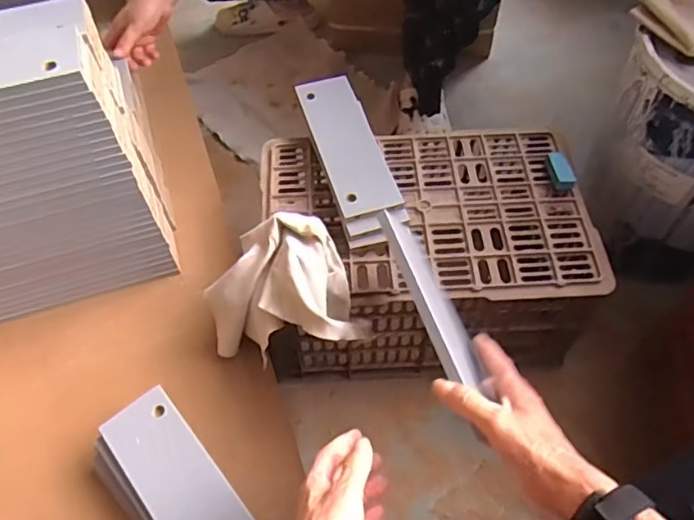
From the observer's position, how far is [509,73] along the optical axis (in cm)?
127.3

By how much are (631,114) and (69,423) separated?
2.827 feet

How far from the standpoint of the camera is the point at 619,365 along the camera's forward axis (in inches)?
36.15

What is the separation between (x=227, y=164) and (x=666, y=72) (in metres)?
0.760

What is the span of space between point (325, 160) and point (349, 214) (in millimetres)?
93

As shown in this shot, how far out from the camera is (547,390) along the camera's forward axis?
874 millimetres

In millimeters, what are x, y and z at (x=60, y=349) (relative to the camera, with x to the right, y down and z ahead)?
(-394, 124, 795)

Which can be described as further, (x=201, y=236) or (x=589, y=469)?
(x=201, y=236)

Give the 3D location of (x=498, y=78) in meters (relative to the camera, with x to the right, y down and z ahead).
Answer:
(0.335, -0.400, 1.274)

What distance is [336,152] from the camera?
2.590 feet

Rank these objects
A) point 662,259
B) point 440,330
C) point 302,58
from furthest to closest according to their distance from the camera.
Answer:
point 302,58, point 662,259, point 440,330

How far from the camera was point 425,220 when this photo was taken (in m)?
0.779

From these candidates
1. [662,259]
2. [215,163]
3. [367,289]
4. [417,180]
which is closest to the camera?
[367,289]

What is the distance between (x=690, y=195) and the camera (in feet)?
2.667

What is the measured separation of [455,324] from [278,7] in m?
0.983

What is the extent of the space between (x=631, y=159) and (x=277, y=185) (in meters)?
0.515

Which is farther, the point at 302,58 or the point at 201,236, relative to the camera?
the point at 302,58

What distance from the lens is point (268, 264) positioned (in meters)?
0.715

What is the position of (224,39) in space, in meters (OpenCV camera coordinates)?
(-0.288, -0.519, 1.357)

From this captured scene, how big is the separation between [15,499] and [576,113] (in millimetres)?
1184

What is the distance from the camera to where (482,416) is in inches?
19.30

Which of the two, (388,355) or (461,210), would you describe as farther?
(388,355)

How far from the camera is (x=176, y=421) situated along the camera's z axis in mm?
669
